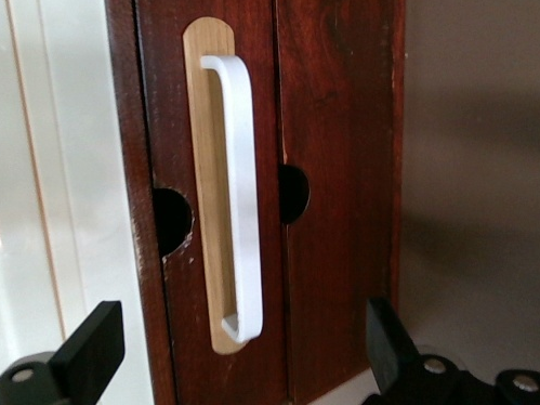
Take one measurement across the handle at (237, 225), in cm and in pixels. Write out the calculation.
Actual span ≈ 16.1 cm
Endpoints: (224, 56), (247, 340)
Span in the image = √((247 - 224)² + (340 - 56)²) = 285 px
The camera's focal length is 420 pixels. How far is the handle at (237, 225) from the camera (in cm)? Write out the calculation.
Distance from the camera = focal length · actual span / span in the image = 420 · 16.1 / 285 = 23.7 cm
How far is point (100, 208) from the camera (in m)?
0.218
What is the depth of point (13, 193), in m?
0.196
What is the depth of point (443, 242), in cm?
30.6
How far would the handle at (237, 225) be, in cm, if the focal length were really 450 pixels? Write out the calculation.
Distance from the camera = focal length · actual span / span in the image = 450 · 16.1 / 285 = 25.4 cm
